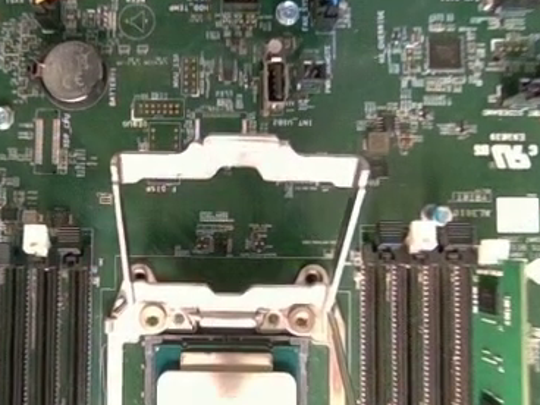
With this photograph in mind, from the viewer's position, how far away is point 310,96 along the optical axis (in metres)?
0.194

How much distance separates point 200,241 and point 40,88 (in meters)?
0.073

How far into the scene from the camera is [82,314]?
0.177 m

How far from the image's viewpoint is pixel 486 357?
17.9 centimetres

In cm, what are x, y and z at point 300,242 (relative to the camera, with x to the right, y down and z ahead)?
(0.9, 1.3, 19.0)

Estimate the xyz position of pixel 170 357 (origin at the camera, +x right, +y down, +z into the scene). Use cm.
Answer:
(-3.1, 4.8, 17.7)

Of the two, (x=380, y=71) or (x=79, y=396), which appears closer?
(x=79, y=396)

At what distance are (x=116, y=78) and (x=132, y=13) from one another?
0.023 meters

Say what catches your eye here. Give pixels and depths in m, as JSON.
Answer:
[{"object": "cpu cover", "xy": [236, 154], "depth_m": 0.133}, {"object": "coin battery", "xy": [72, 72], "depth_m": 0.180}]

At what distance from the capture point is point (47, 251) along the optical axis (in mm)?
169

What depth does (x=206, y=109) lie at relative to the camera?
190 millimetres

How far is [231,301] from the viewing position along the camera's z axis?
176mm

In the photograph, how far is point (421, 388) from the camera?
188 millimetres

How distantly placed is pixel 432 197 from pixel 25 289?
13.4cm

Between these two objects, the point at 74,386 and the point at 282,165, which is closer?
the point at 282,165

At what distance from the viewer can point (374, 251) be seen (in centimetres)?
18.6

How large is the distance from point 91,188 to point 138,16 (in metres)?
0.059

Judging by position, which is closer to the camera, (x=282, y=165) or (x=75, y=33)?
(x=282, y=165)
